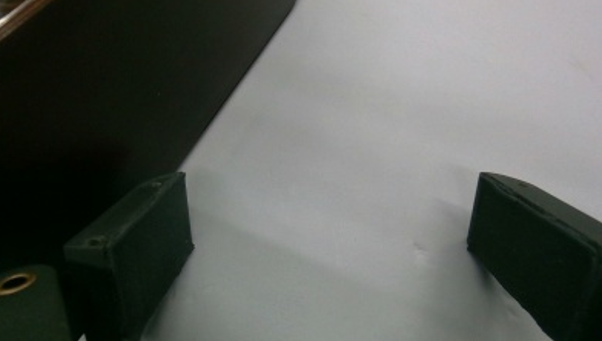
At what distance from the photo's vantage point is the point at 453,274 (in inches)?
4.38

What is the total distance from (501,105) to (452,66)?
28 millimetres

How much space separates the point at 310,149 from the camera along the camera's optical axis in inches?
5.31

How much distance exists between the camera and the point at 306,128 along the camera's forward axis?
0.459ft

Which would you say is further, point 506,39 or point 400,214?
point 506,39

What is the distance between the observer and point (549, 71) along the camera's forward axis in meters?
0.149

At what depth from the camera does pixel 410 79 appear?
150 mm

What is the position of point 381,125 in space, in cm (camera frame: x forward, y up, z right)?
(13.9, 1.9, 3.4)

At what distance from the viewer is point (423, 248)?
11.5 centimetres

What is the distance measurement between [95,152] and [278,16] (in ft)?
0.367

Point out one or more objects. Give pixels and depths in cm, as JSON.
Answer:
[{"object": "pan wall", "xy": [92, 83], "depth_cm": 9.0}]

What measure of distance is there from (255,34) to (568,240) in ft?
0.454

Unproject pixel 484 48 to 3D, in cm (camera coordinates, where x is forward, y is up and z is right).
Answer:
(15.8, 5.8, 8.8)

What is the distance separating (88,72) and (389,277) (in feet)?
0.354

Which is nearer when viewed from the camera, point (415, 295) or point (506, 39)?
point (415, 295)

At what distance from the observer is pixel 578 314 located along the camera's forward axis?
62 mm

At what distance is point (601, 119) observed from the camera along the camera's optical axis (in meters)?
0.136

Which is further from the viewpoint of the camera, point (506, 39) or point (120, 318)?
point (506, 39)
